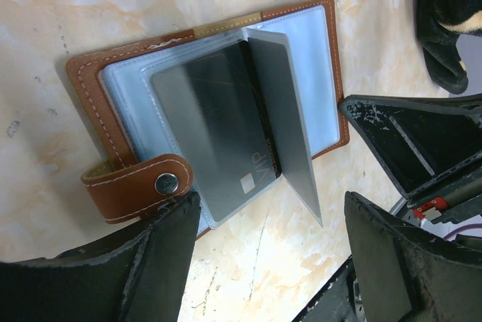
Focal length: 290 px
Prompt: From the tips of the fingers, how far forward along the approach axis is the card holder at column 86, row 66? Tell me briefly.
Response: Estimated 1.9 cm.

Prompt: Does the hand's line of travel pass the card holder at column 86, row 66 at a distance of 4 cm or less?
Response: Nope

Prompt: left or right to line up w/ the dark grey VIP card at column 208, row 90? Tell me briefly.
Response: My answer: left.

